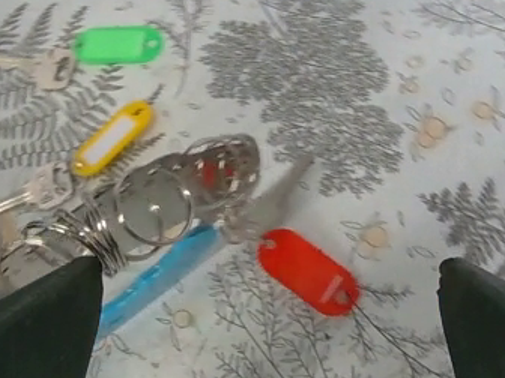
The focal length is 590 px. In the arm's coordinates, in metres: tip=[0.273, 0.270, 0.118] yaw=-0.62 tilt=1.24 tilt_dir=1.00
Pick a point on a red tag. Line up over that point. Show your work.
Red tag: pixel (292, 260)
Going straight down, the gripper lands at: (308, 334)
Gap right in the image ≈ -0.005 m
Gap up in the image ≈ 0.031 m
Image right, in the arm's axes = (cos(yaw), sin(yaw)) = (cos(-0.62), sin(-0.62)) = (0.814, -0.581)
Image up, in the arm's axes = (-sin(yaw), cos(yaw)) = (0.581, 0.814)
Move = gap right × image right + gap up × image up = -0.005 × (0.814, -0.581) + 0.031 × (0.581, 0.814) = (0.014, 0.028) m
New position = tip + move = (0.273, 0.270) + (0.014, 0.028) = (0.287, 0.298) m
Length of the move = √(0.014² + 0.028²) = 0.031 m
Lined up to begin with (within 0.02 m)? 0.031 ≥ 0.02, so no
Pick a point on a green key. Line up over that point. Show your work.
Green key: pixel (111, 44)
Going straight down, the gripper lands at: (308, 334)
Gap right in the image ≈ -0.099 m
Gap up in the image ≈ 0.151 m
Image right, in the arm's axes = (cos(yaw), sin(yaw)) = (cos(-0.62), sin(-0.62)) = (0.814, -0.581)
Image up, in the arm's axes = (-sin(yaw), cos(yaw)) = (0.581, 0.814)
Move = gap right × image right + gap up × image up = -0.099 × (0.814, -0.581) + 0.151 × (0.581, 0.814) = (0.007, 0.180) m
New position = tip + move = (0.273, 0.270) + (0.007, 0.180) = (0.280, 0.450) m
Length of the move = √(0.007² + 0.180²) = 0.180 m
Lined up to begin with (within 0.02 m)? 0.180 ≥ 0.02, so no
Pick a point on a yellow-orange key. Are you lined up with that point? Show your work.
Yellow-orange key: pixel (136, 117)
Going straight down, the gripper lands at: (308, 334)
Gap right in the image ≈ -0.082 m
Gap up in the image ≈ 0.106 m
Image right, in the arm's axes = (cos(yaw), sin(yaw)) = (cos(-0.62), sin(-0.62)) = (0.814, -0.581)
Image up, in the arm's axes = (-sin(yaw), cos(yaw)) = (0.581, 0.814)
Move = gap right × image right + gap up × image up = -0.082 × (0.814, -0.581) + 0.106 × (0.581, 0.814) = (-0.005, 0.134) m
New position = tip + move = (0.273, 0.270) + (-0.005, 0.134) = (0.268, 0.404) m
Length of the move = √((-0.005)² + 0.134²) = 0.134 m
Lined up (within 0.02 m)? 0.134 ≥ 0.02, so no
